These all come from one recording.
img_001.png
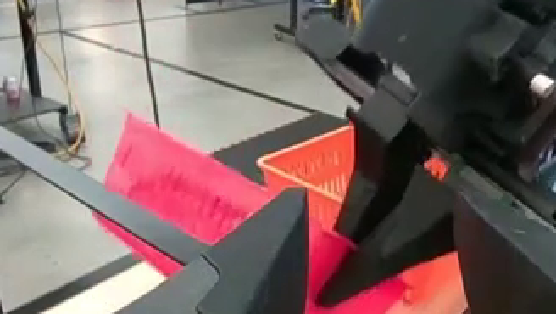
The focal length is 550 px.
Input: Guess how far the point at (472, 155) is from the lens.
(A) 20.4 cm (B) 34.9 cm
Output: (A) 20.4 cm
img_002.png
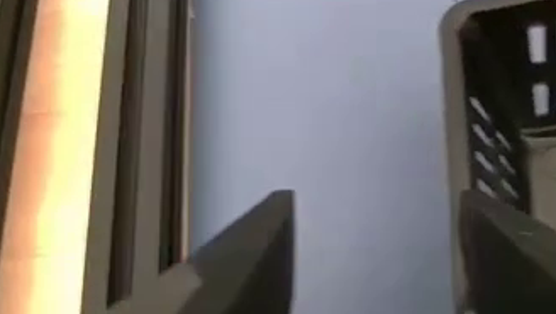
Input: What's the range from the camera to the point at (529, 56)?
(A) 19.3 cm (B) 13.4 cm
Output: (B) 13.4 cm
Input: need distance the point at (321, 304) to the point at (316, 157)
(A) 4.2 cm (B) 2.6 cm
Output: (A) 4.2 cm
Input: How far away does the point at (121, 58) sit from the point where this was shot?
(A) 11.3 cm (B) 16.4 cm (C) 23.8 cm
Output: (B) 16.4 cm
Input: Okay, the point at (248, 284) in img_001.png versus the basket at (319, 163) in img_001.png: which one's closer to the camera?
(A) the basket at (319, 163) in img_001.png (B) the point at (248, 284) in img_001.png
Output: (B) the point at (248, 284) in img_001.png
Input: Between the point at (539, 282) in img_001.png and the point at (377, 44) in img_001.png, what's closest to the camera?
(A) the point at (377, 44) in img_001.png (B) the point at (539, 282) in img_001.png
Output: (B) the point at (539, 282) in img_001.png
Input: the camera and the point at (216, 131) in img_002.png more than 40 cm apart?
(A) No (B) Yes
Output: (A) No
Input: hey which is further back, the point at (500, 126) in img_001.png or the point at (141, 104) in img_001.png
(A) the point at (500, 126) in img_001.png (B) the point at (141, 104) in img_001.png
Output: (B) the point at (141, 104) in img_001.png
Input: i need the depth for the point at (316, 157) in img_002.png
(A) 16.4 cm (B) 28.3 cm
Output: (A) 16.4 cm
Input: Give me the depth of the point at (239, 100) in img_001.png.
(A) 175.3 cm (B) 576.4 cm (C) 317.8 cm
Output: (C) 317.8 cm
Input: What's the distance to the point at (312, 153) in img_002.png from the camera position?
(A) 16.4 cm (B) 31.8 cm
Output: (A) 16.4 cm
